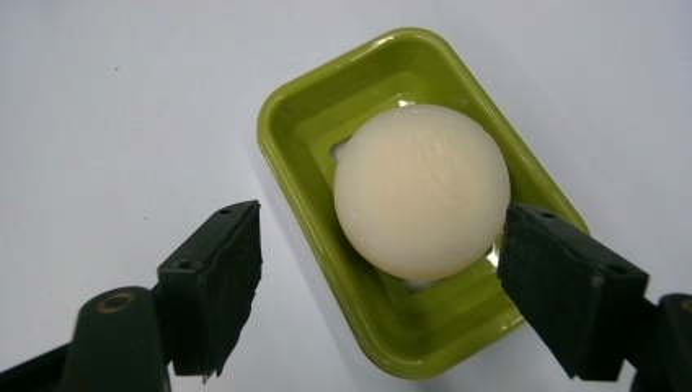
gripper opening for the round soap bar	6.2 cm
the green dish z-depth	13.9 cm
